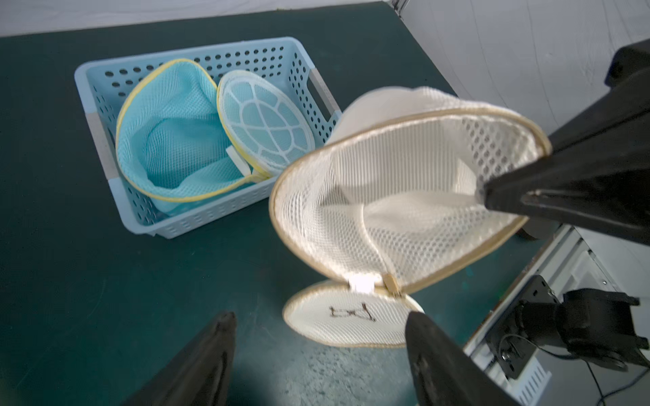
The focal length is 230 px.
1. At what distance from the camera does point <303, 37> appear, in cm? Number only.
50.7
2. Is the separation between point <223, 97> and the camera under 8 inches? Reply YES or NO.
NO.
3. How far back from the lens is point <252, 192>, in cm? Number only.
27.9
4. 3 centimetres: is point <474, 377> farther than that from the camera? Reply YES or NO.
YES.
